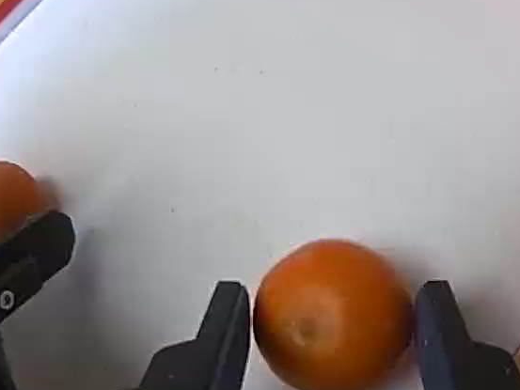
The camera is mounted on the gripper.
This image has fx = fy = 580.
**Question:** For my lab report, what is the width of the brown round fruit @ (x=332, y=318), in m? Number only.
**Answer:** 0.035

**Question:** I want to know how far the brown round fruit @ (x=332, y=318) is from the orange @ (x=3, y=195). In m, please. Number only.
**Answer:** 0.112

